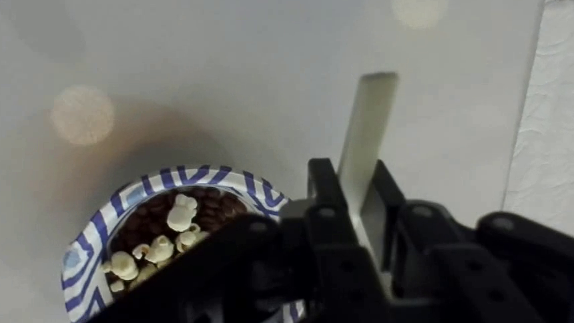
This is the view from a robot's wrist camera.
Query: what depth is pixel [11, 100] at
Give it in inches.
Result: 10.2 in
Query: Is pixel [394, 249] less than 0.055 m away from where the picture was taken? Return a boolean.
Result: false
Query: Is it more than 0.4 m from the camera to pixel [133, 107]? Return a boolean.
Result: false
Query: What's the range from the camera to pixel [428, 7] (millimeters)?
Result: 297 mm
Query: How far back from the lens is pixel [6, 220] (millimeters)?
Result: 285 mm
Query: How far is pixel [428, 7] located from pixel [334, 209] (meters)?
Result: 0.210 m
